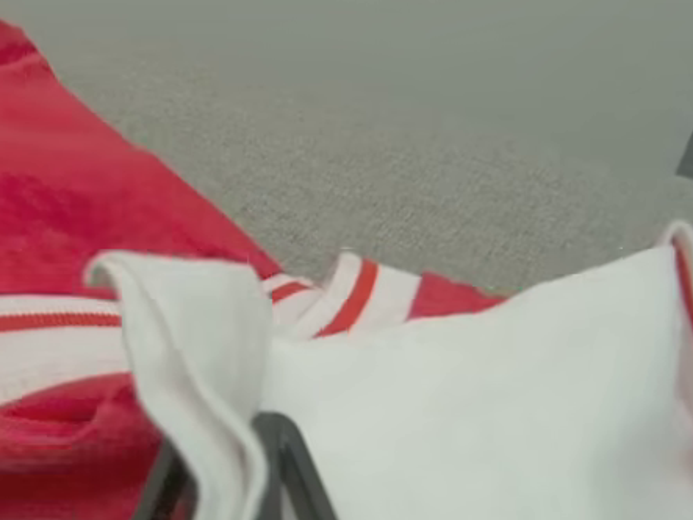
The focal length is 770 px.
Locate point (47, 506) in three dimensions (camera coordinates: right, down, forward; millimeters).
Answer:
(-48, 39, 115)

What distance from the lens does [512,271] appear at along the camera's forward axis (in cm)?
22.0

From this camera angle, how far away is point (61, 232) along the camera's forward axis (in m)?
0.164

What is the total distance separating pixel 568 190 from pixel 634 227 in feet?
0.088

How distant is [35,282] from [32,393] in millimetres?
39

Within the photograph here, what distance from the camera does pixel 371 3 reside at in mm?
615

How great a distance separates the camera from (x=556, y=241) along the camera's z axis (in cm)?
23.9

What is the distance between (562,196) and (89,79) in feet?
0.607

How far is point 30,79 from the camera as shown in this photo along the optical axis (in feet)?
0.821

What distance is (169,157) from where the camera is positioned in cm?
25.5

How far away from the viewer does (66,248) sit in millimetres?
162

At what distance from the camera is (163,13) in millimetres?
686

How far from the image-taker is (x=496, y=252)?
22.9 cm

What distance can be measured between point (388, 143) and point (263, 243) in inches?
3.54

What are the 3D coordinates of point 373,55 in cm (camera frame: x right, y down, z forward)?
(1.7, -15.5, 63.2)

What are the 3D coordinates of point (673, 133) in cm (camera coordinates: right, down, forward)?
(21.8, -8.2, 58.0)
